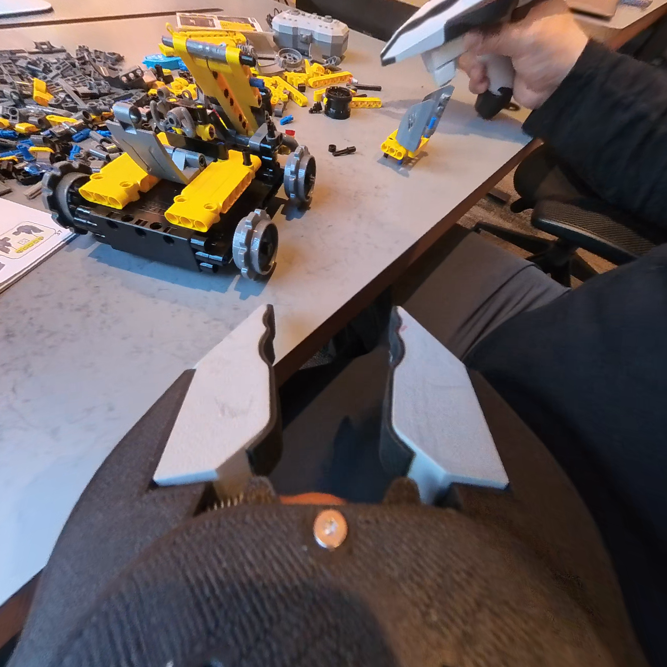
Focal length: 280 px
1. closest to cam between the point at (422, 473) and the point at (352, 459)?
The point at (422, 473)
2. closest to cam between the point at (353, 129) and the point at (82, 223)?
The point at (82, 223)
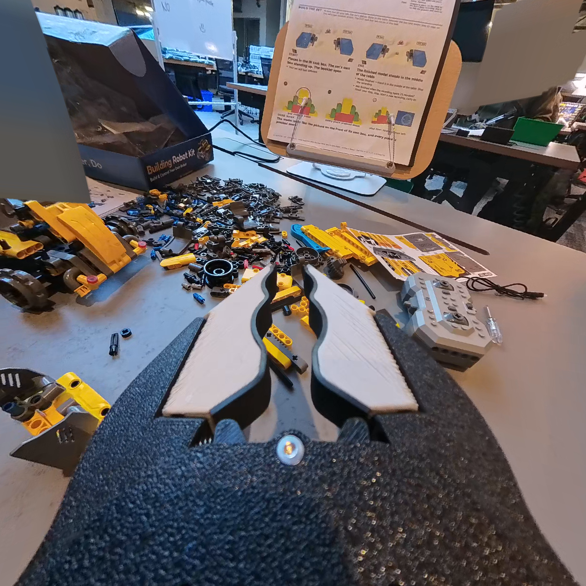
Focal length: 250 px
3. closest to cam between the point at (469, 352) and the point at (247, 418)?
The point at (247, 418)
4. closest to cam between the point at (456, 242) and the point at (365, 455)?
The point at (365, 455)
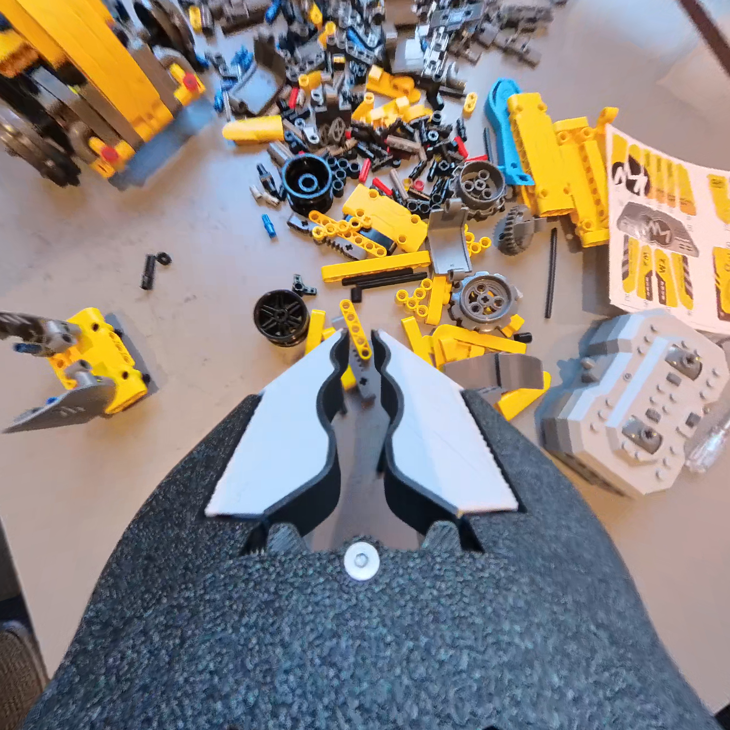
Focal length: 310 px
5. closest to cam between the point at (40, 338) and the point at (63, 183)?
The point at (40, 338)
